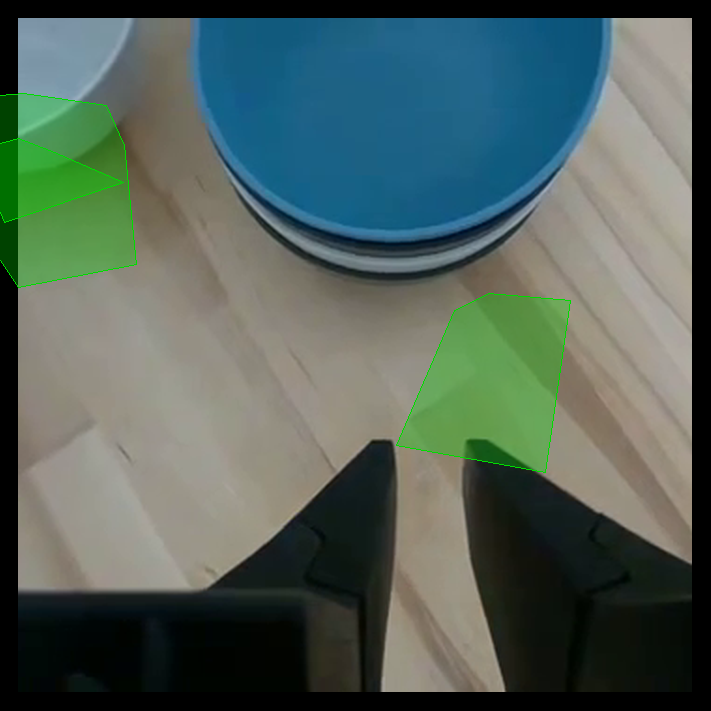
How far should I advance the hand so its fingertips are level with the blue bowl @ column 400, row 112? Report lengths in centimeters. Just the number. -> 19.1
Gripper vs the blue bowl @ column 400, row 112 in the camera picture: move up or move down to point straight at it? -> up
